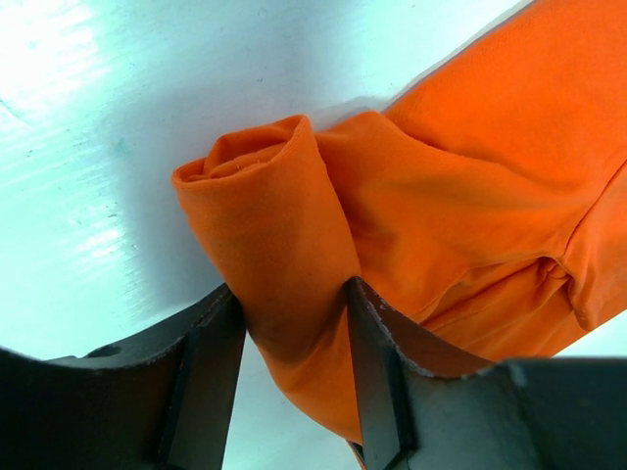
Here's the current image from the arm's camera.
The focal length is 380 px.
* **range offset the spot at [610, 75] behind the spot at [317, 37]:** 4.1 cm.
